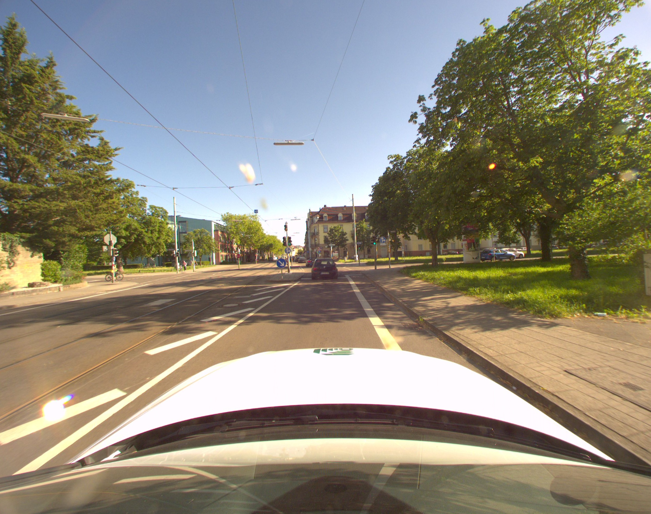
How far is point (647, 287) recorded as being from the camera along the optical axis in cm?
602

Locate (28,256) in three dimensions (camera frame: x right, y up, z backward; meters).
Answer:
(-19.17, -0.05, -15.48)

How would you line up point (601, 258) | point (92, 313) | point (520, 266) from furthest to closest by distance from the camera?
1. point (520, 266)
2. point (92, 313)
3. point (601, 258)

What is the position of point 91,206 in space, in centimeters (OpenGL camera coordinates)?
(-1605, 326, -1638)

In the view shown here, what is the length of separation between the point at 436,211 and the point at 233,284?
453 inches

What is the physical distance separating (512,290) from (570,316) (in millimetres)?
2381

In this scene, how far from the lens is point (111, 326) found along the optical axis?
5799 millimetres

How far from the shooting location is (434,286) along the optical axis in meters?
9.47

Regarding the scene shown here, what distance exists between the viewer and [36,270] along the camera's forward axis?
1593 centimetres

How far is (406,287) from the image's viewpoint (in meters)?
10.1

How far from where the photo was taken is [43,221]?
16.0 metres

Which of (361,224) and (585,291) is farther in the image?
(361,224)

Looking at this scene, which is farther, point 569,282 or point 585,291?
point 569,282

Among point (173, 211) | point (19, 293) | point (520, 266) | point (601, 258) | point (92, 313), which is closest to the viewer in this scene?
point (601, 258)

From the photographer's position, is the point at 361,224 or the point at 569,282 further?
the point at 361,224

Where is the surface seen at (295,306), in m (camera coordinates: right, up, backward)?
(-1.06, -1.54, -7.43)

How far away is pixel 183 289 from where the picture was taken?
12.7 m

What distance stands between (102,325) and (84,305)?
5068mm

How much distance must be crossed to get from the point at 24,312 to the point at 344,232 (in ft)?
180

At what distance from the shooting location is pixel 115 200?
18265 millimetres

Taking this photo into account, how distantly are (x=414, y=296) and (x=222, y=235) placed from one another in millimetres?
79757

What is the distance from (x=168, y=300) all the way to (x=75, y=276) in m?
14.8

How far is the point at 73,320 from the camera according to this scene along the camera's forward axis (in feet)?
21.9
